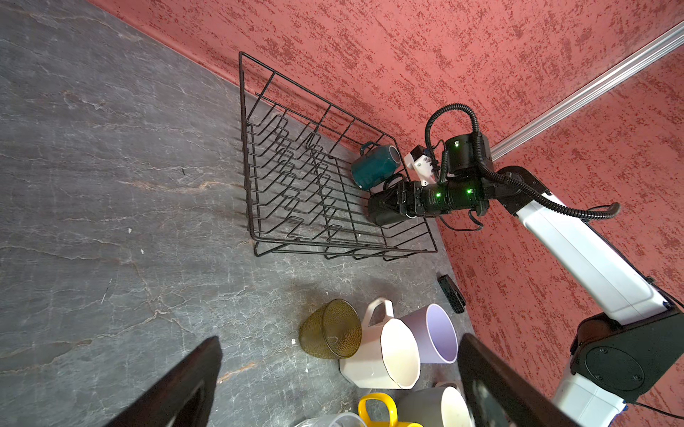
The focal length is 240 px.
how far between the teal mug at pixel (x=373, y=166) and the spot at (x=226, y=143)
Round it.
Answer:
0.33 m
depth of the teal mug at pixel (x=373, y=166)
Round it.
Answer:
0.60 m
How far is the spot at (x=299, y=142) from the spot at (x=145, y=185)? Round it.
Answer:
0.34 m
What's the camera depth reading for the spot at (x=226, y=143)? Round it.
Answer:
0.45 m
Calculate the distance from the spot at (x=468, y=247) to the spot at (x=68, y=152). Round it.
Answer:
1.02 m
